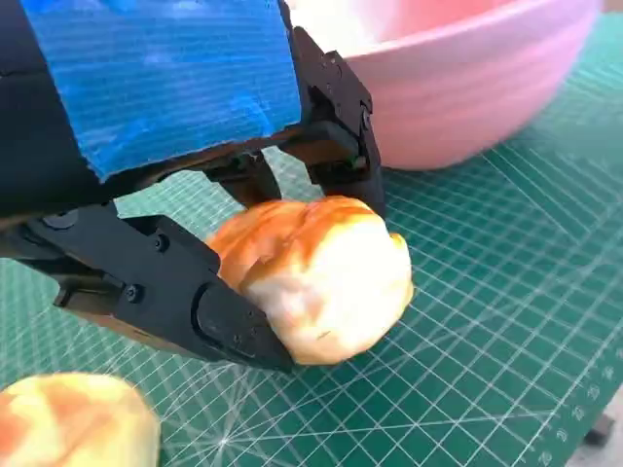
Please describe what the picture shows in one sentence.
A black gripper with blue tape on it holds a bread-like item above a green cutting mat, with a similar item at the lower left and a pink bowl behind.
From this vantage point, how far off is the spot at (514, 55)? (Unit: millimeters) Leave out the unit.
155
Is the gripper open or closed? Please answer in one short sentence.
The gripper is partly closed around an object.
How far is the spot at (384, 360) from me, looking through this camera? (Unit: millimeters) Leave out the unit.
162
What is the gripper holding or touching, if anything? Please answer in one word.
Bread
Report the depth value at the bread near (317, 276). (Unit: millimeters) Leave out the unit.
109
